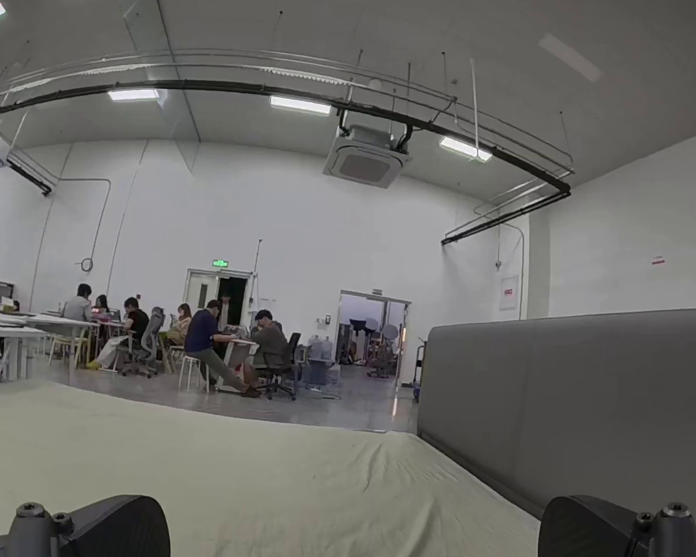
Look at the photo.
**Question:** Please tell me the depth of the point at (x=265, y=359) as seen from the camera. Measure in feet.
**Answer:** 13.9

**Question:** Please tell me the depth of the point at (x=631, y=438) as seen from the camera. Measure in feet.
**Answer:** 1.4

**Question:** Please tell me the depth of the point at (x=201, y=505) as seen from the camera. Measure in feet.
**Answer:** 1.7

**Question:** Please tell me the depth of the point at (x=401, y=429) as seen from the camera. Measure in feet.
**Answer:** 11.4

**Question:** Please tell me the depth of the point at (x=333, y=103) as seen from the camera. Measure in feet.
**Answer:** 12.4

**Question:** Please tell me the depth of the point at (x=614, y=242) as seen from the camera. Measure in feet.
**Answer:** 17.9

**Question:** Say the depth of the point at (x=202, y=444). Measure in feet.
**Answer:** 2.8

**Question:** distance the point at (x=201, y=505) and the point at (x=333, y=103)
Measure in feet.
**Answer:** 13.8

